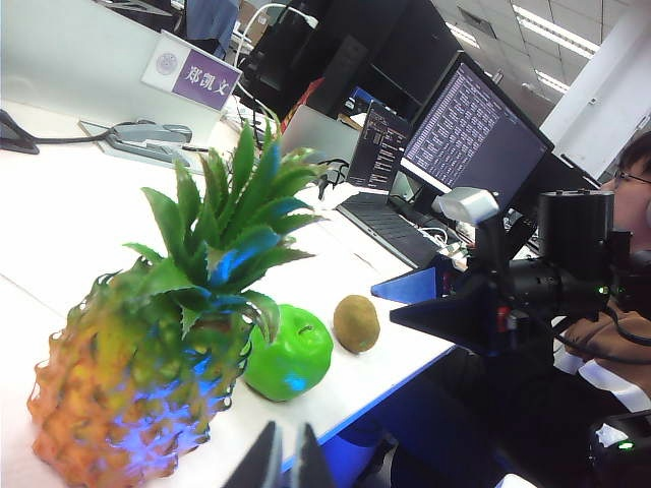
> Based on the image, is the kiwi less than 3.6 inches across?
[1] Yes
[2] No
1
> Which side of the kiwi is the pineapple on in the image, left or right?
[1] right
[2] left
2
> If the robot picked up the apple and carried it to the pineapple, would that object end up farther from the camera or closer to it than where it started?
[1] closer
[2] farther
1
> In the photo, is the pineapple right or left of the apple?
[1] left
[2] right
1
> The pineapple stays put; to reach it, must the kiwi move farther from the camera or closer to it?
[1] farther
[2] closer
2
